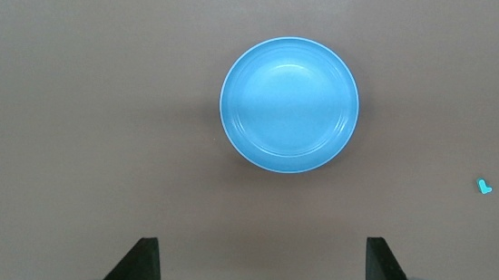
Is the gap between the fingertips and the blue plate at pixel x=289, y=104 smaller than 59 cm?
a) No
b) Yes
b)
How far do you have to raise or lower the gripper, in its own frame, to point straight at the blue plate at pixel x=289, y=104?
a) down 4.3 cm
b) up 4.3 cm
b)
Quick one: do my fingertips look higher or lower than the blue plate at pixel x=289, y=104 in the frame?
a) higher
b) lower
b)
